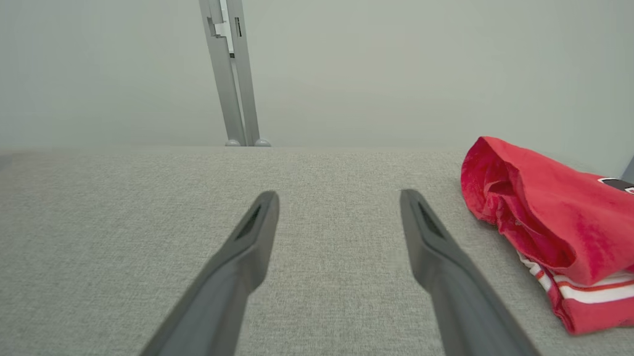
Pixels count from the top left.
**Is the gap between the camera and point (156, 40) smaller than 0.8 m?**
yep

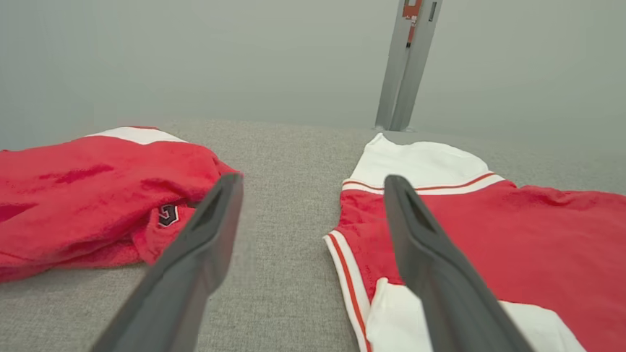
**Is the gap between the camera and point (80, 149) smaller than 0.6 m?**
yep

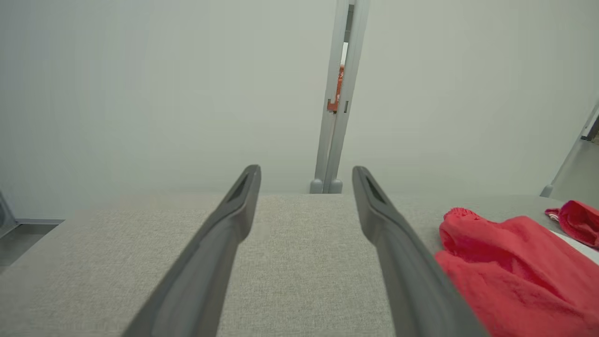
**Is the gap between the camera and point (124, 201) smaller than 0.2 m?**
nope

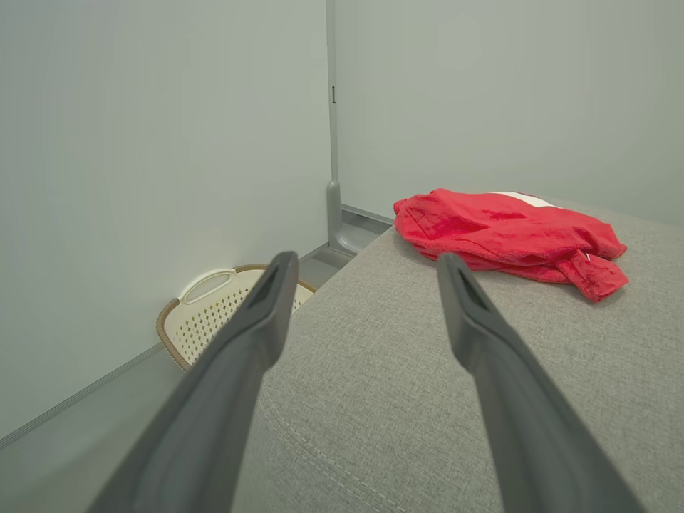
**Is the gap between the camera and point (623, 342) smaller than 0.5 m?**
yep

